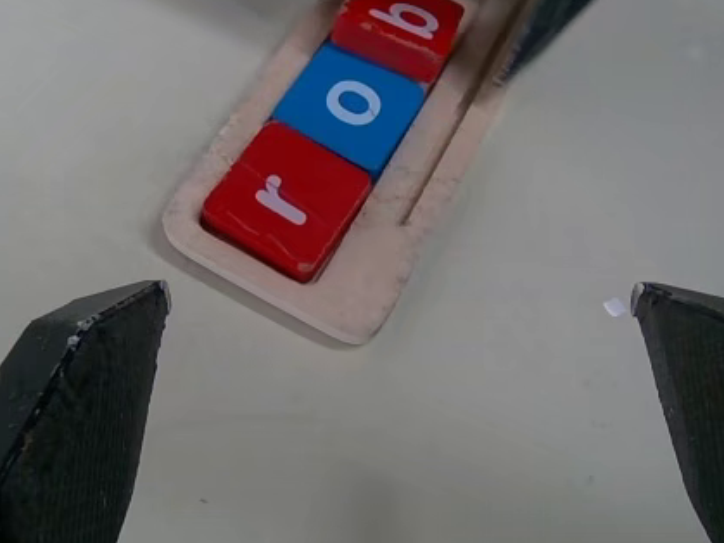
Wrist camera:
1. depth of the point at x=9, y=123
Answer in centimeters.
17.1 cm
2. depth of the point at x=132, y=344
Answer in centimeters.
8.7 cm
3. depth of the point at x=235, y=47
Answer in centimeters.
19.1 cm
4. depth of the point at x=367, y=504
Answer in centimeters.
14.8 cm
